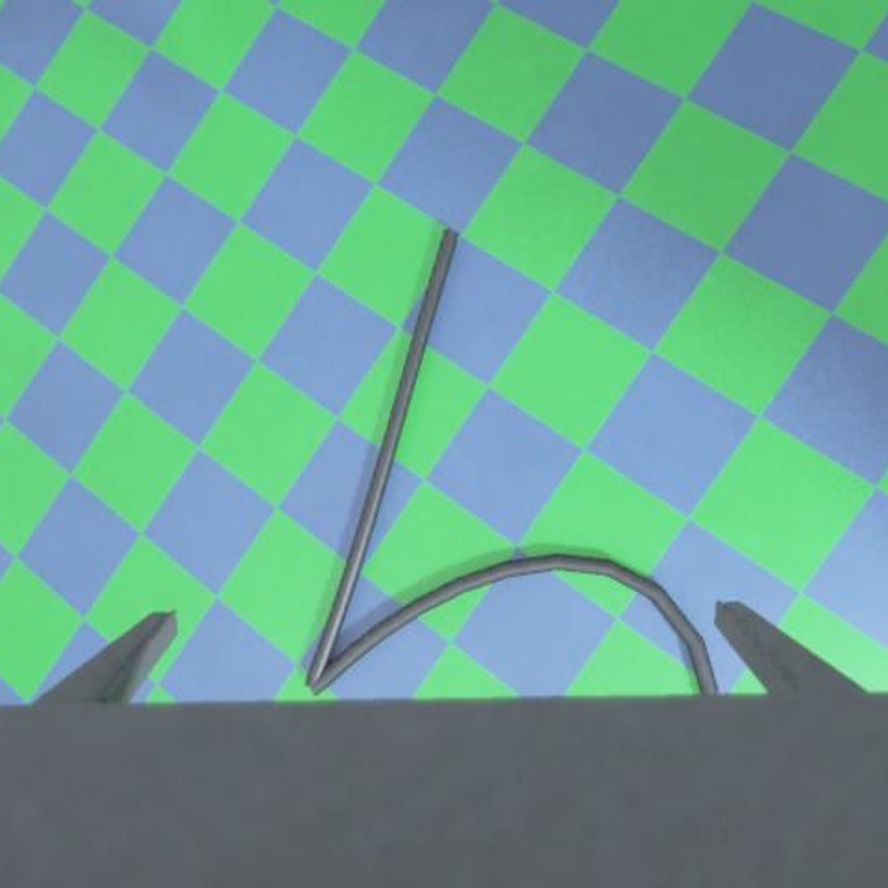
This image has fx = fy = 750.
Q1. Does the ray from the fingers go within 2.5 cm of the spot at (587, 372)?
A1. no

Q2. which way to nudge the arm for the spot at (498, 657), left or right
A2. Right, no doubt.

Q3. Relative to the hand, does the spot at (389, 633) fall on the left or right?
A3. Easy: left.

